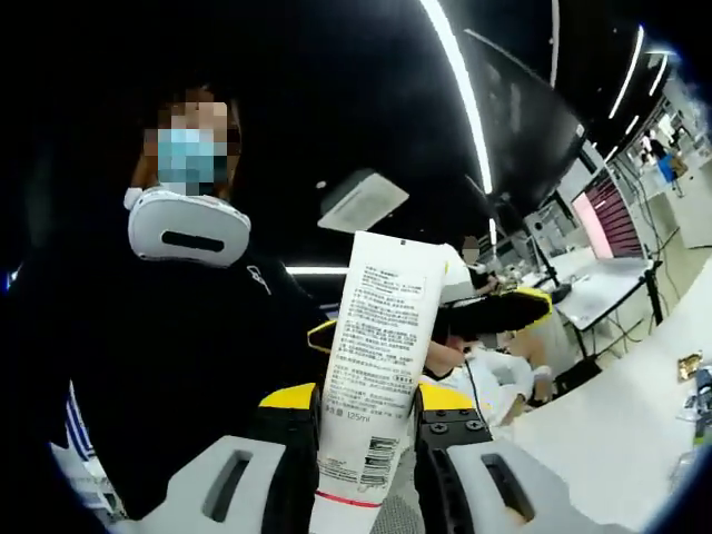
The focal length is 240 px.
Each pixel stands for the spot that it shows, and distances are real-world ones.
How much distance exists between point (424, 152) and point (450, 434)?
3.07 metres

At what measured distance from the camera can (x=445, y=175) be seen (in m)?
3.16

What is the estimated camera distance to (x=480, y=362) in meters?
0.82

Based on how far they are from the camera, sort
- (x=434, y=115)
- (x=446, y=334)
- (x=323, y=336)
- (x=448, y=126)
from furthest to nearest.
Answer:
1. (x=448, y=126)
2. (x=434, y=115)
3. (x=446, y=334)
4. (x=323, y=336)

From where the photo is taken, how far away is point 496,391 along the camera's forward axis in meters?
0.66

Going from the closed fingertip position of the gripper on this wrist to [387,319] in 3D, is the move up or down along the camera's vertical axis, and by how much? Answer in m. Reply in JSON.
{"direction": "up", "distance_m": 0.036}

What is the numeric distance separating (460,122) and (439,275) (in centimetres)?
302.0

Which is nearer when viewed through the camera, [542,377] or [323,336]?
[323,336]

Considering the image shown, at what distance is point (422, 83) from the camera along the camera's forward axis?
63.36 inches

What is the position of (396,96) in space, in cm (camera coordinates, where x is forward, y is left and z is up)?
(170.3, -25.1, 169.4)

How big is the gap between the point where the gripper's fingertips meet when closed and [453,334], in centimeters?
10.3

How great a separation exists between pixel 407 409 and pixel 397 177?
3.11m

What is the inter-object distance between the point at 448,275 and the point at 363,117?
7.273ft

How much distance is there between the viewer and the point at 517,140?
1.730 feet

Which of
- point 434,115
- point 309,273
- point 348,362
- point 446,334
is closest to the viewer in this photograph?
point 348,362

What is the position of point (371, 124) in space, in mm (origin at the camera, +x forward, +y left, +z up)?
(1947, -13, 1504)

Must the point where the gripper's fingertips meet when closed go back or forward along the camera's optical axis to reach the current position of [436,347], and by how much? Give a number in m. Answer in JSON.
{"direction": "forward", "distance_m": 0.089}

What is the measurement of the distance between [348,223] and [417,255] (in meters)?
2.99

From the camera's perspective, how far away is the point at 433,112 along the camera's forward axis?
2.01 m

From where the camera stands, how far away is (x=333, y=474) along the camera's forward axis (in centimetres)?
9.2

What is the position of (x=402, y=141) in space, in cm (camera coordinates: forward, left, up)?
(230.8, -36.5, 152.5)

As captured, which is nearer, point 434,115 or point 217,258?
point 217,258

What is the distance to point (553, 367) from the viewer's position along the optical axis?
117.3 cm

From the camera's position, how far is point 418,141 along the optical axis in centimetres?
238.7

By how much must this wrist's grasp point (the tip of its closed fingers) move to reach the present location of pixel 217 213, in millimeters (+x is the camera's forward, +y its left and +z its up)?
(57, 158, 117)

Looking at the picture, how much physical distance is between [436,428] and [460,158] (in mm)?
3564

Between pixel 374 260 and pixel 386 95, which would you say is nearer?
pixel 374 260
